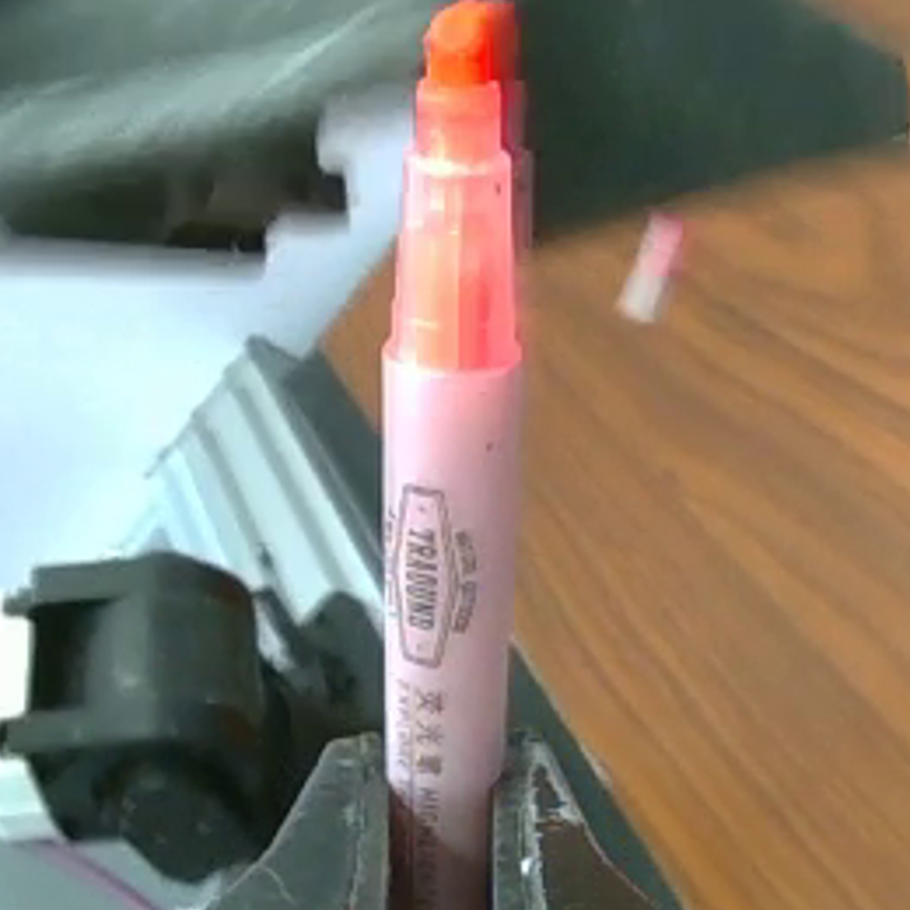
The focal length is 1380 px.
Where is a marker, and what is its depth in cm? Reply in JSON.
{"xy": [449, 355], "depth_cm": 10.7}
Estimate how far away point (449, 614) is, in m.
0.117
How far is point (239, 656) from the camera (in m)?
0.420
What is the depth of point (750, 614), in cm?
42.8
